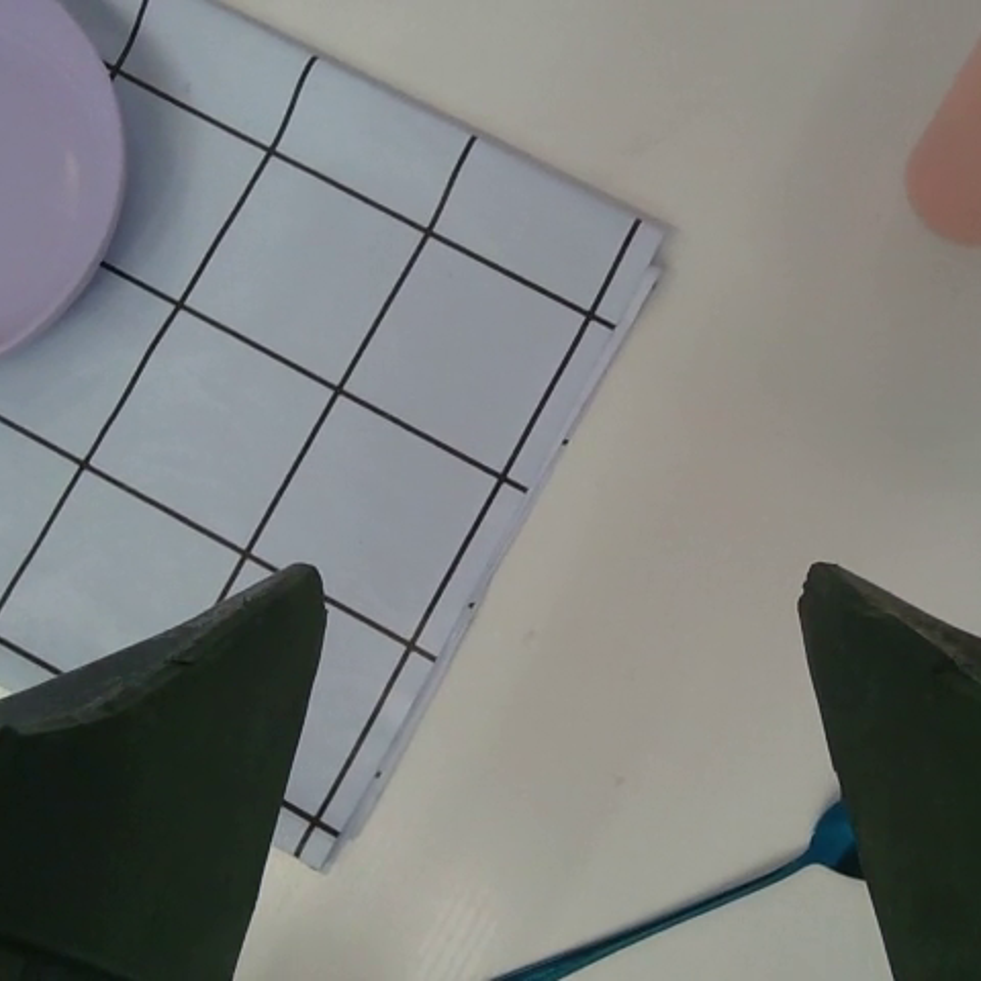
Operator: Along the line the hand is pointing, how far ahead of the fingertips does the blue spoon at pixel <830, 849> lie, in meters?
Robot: 0.011 meters.
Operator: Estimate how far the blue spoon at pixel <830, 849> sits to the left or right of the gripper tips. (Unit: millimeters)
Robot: Right by 112 millimeters.
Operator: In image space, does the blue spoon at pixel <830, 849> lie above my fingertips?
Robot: No.
